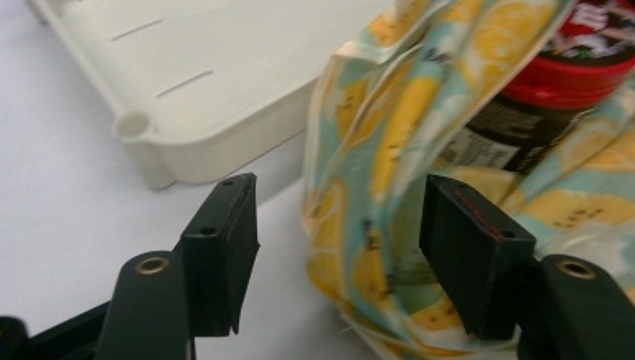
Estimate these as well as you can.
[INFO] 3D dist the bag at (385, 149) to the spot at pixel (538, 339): 61 mm
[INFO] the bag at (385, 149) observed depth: 110 mm
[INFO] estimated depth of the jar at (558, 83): 123 mm
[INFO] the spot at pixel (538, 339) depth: 66 mm
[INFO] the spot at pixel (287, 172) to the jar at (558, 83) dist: 113 mm
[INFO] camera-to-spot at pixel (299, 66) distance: 218 mm
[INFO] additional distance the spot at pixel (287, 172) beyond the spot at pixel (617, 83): 53 mm
